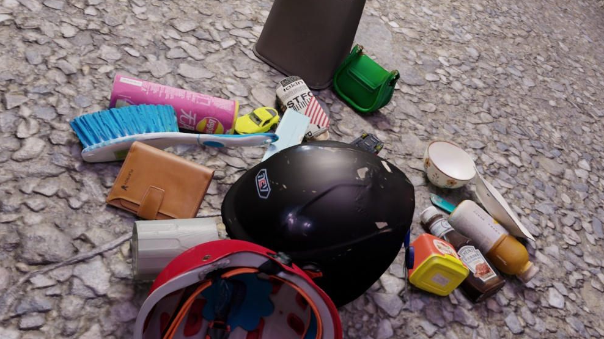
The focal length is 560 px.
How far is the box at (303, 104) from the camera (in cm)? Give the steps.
Opposite edges: (282, 79), (324, 139)
Physical size ≈ 14.9 cm
Size in pixels = √((324 − 282)² + (139 − 79)²) = 73 px
Distance from the camera = focal length × physical size / size in pixels = 560 × 14.9 / 73 = 114.3 cm
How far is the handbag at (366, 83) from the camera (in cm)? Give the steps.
Opposite edges: (340, 65), (390, 100)
Physical size ≈ 13.6 cm
Size in pixels = √((390 − 340)² + (100 − 65)²) = 61 px
Distance from the camera = focal length × physical size / size in pixels = 560 × 13.6 / 61 = 124.9 cm
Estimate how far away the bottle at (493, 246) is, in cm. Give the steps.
Opposite edges: (456, 206), (532, 277)
Physical size ≈ 19.8 cm
Size in pixels = √((532 − 456)² + (277 − 206)²) = 104 px
Distance from the camera = focal length × physical size / size in pixels = 560 × 19.8 / 104 = 106.6 cm
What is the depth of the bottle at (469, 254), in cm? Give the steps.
Opposite edges: (422, 211), (493, 294)
Physical size ≈ 20.2 cm
Size in pixels = √((493 − 422)² + (294 − 211)²) = 109 px
Distance from the camera = focal length × physical size / size in pixels = 560 × 20.2 / 109 = 103.8 cm
